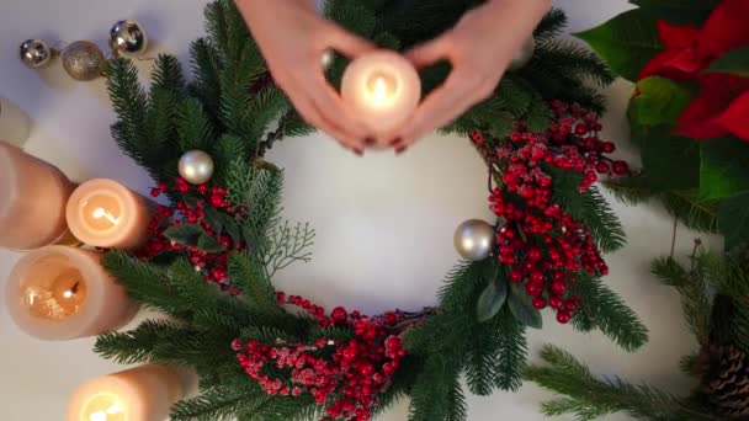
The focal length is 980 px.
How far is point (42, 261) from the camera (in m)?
0.928
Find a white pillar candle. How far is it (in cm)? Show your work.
Location: (382, 90)
Opposite edges: (362, 56), (400, 123)
Span in pixels = √((400 − 362)² + (123 − 56)²) = 77 px
Real span ≈ 5.4 cm
Depth = focal length × real span ÷ span in pixels = 980 × 5.4 ÷ 77 = 68.7 cm
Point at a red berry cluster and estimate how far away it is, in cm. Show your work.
Location: (543, 219)
Opposite edges: (541, 308), (556, 101)
Span in pixels = √((556 − 541)² + (308 − 101)²) = 208 px
Real span ≈ 19.5 cm
Depth = focal length × real span ÷ span in pixels = 980 × 19.5 ÷ 208 = 91.9 cm
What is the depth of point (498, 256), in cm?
93.3
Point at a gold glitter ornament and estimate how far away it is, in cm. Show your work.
Location: (83, 60)
Opposite edges: (63, 51), (102, 70)
Span in pixels = √((102 − 63)² + (70 − 51)²) = 43 px
Real span ≈ 4.6 cm
Depth = focal length × real span ÷ span in pixels = 980 × 4.6 ÷ 43 = 104.8 cm
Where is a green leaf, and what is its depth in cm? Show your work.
Location: (626, 42)
Opposite edges: (577, 36), (659, 38)
Span in pixels = √((659 − 577)² + (38 − 36)²) = 82 px
Real span ≈ 6.8 cm
Depth = focal length × real span ÷ span in pixels = 980 × 6.8 ÷ 82 = 81.3 cm
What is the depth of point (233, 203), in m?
0.971
